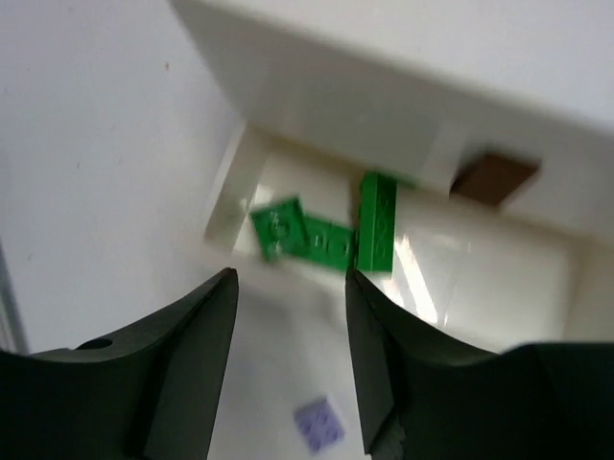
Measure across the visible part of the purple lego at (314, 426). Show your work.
Actual size ≈ 3.3 cm
Edge pixels: (301, 434), (336, 416)
Apparent size = √((336 - 301)² + (434 - 416)²) = 39 px
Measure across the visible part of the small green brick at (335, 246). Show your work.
Actual size ≈ 3.1 cm
Edge pixels: (308, 237), (353, 252)
Apparent size = √((353 - 308)² + (252 - 237)²) = 47 px
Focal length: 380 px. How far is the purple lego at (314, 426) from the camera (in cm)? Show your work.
Depth = focal length × actual size / apparent size = 380 × 3.3 / 39 = 32.2 cm
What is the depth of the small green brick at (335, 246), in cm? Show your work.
Depth = focal length × actual size / apparent size = 380 × 3.1 / 47 = 25.1 cm
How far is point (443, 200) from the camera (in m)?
0.255
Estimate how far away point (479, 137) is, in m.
0.121
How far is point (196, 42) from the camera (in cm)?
13.2
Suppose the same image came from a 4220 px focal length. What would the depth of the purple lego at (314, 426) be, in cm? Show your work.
Depth = focal length × actual size / apparent size = 4220 × 3.3 / 39 = 357.1 cm
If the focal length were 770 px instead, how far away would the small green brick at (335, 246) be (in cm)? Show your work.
Depth = focal length × actual size / apparent size = 770 × 3.1 / 47 = 50.8 cm
